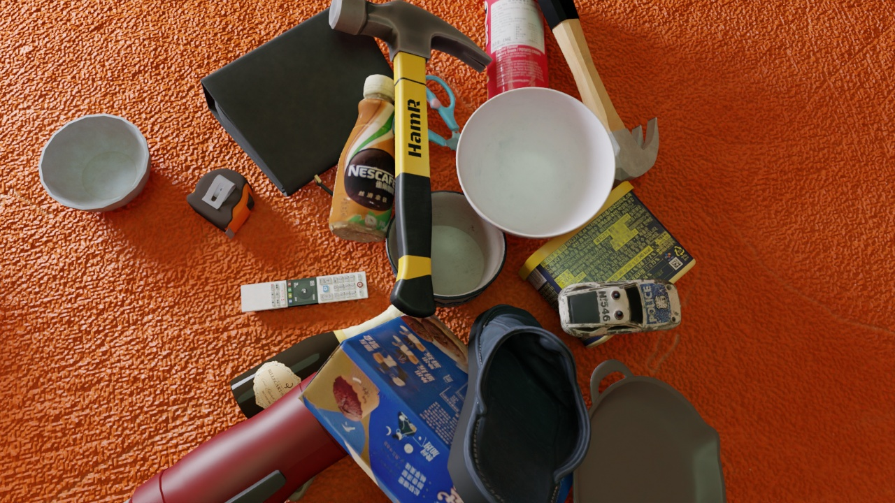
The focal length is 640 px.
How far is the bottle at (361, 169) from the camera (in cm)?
64.0
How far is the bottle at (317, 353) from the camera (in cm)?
60.9
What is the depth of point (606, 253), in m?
0.60
